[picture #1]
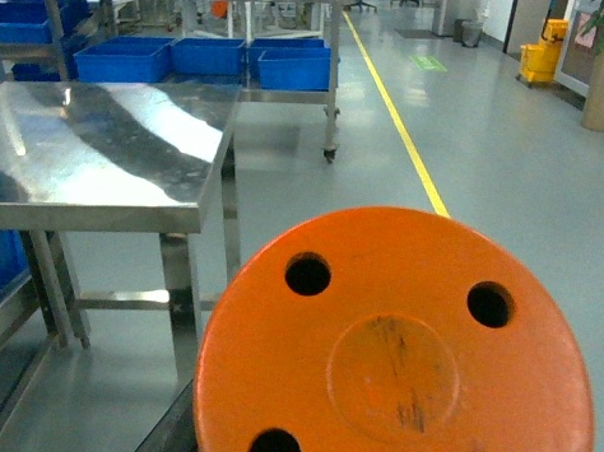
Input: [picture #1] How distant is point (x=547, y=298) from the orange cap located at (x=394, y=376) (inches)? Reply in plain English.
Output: The distance from the orange cap located at (x=394, y=376) to point (x=547, y=298) is 0.9 in.
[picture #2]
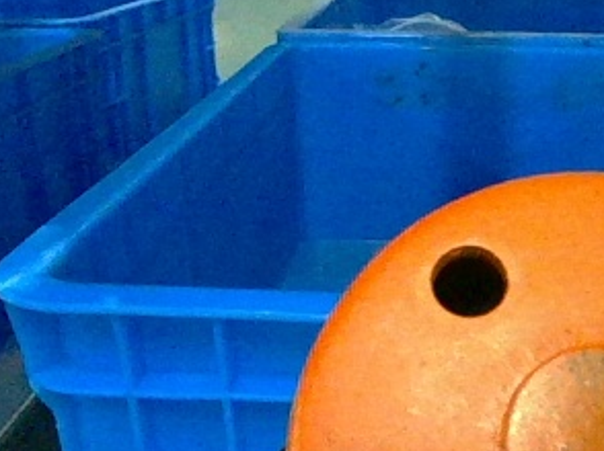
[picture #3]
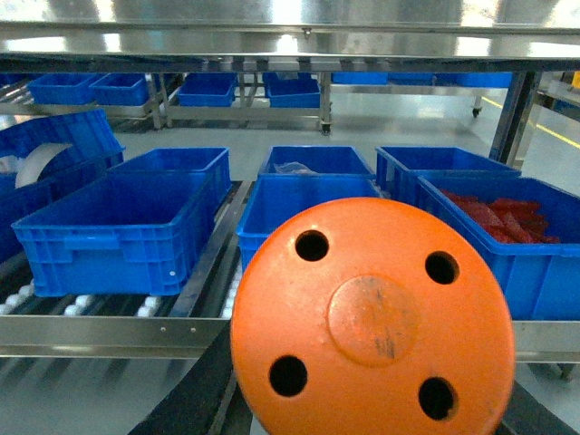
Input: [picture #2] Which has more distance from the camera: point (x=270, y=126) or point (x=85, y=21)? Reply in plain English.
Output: In terms of distance to the camera, between point (x=85, y=21) and point (x=270, y=126) the larger belongs to point (x=85, y=21).
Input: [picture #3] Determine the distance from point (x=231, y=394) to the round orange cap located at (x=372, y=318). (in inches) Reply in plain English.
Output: Taking depth into account, point (x=231, y=394) and the round orange cap located at (x=372, y=318) are 1.3 in apart.
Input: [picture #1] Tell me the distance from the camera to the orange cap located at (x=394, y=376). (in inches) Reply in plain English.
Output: The camera sees the orange cap located at (x=394, y=376) at a depth of 2.8 in.
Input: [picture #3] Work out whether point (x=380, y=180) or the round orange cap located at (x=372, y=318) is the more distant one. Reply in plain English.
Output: Checking point (x=380, y=180) against the round orange cap located at (x=372, y=318), the farther from the camera turns out to be point (x=380, y=180).
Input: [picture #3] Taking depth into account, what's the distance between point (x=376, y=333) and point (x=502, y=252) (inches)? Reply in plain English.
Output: A string stretched from point (x=376, y=333) to point (x=502, y=252) would measure 25.7 in.
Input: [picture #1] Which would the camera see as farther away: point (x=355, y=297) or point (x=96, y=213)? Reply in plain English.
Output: Comparing point (x=96, y=213) and point (x=355, y=297), the more distant object is point (x=96, y=213).
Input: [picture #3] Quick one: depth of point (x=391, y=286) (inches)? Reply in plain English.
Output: The distance between the lens and point (x=391, y=286) is 2.9 in.
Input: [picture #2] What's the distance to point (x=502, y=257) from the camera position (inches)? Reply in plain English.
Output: The estimated depth of point (x=502, y=257) from the camera is 2.8 in.
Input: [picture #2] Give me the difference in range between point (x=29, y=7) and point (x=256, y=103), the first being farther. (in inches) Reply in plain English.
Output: Measured from the camera, point (x=29, y=7) sits behind point (x=256, y=103) by 24.3 in.
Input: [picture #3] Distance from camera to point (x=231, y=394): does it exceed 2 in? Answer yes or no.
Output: Yes.
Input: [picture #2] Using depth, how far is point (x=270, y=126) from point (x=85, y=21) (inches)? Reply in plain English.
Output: The vector from point (x=270, y=126) to point (x=85, y=21) has a length of 9.8 in.
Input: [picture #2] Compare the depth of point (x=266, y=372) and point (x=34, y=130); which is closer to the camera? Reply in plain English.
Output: Between point (x=266, y=372) and point (x=34, y=130), the one more in the foreground is point (x=266, y=372).
